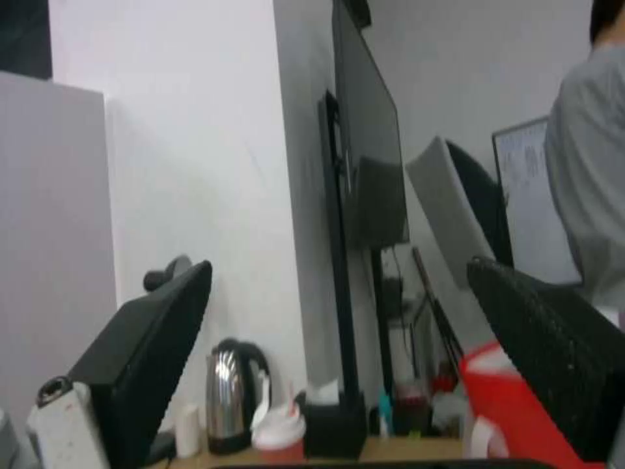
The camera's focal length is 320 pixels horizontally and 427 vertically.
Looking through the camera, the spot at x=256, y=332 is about 104.1 centimetres away.
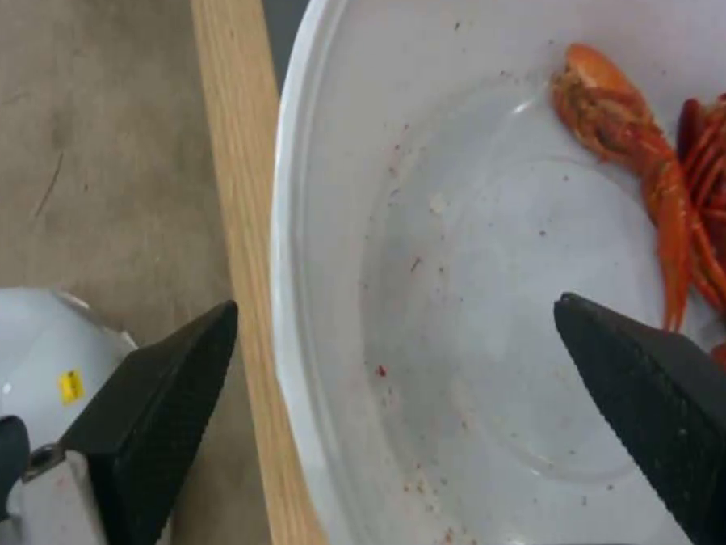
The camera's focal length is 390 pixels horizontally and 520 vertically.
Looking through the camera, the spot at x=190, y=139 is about 104.6 centimetres away.
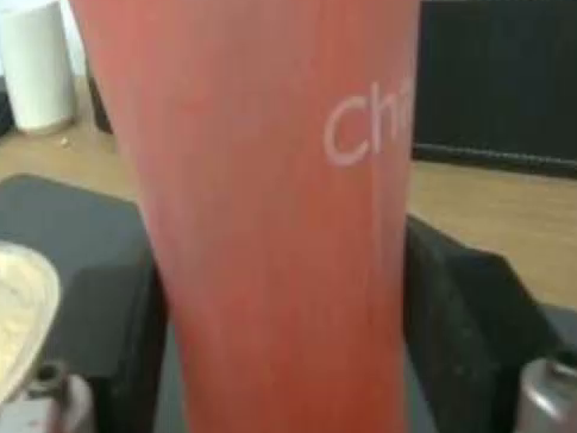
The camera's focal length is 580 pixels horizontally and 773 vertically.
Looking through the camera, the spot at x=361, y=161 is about 8.9 centimetres away.
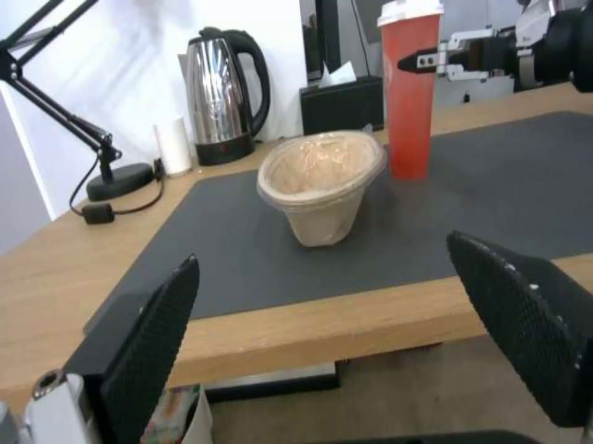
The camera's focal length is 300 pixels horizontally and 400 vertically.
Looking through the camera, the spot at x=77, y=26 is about 79.0 centimetres away.
